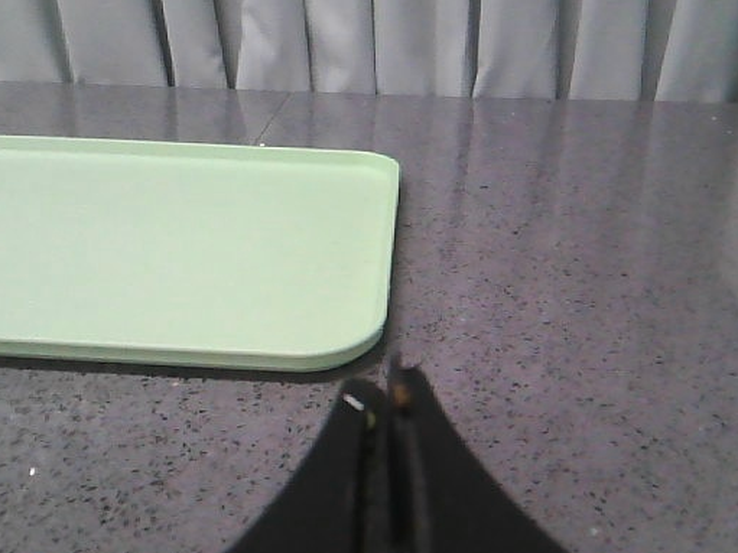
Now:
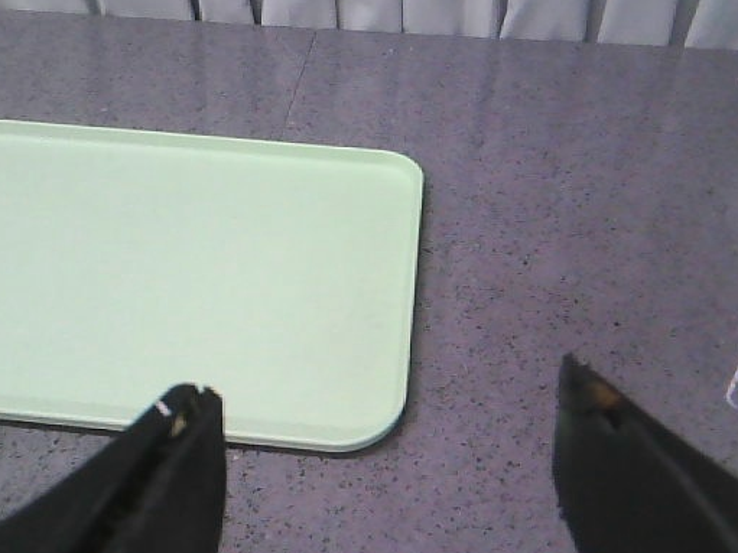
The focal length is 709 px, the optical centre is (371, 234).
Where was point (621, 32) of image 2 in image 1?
[592, 88]
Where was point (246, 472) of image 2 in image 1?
[187, 397]
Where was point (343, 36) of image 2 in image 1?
[317, 97]
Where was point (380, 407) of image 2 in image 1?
[355, 333]
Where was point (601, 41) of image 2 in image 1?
[573, 97]
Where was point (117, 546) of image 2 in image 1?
on the gripper
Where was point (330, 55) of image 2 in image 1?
[303, 106]
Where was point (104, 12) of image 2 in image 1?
[77, 79]
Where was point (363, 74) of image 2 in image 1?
[336, 116]
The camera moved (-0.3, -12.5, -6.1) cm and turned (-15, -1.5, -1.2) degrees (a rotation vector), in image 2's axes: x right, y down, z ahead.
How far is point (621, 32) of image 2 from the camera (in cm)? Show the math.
Match in image 1: (592, 88)
Lens distortion: small
With the camera's turn undone = (592, 88) rotated by (15, 1.5, 1.2) degrees = (640, -118)
Disparity in y = -118 − 32 = -150 px
Pixels from centre = -118 − 234 = -352 px
Depth = (focal length × move down − pixels from centre × move ahead) / disparity = (709 × (-12.5) − (-352) × (-6.1)) / (-150) = (-8862.5 − 2147.2) / (-150) = -11009.7 / (-150) = 73.4 cm
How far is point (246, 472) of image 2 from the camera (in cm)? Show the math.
Match in image 1: (187, 397)
Lens distortion: small
With the camera's turn undone = (187, 397) rotated by (15, 1.5, 1.2) degrees = (210, 205)
Disparity in y = 205 − 472 = -267 px
Pixels from centre = 205 − 234 = -29 px
Depth = (focal length × move down − pixels from centre × move ahead) / disparity = (709 × (-12.5) − (-29) × (-6.1)) / (-267) = (-8862.5 − 176.9) / (-267) = -9039.4 / (-267) = 33.9 cm
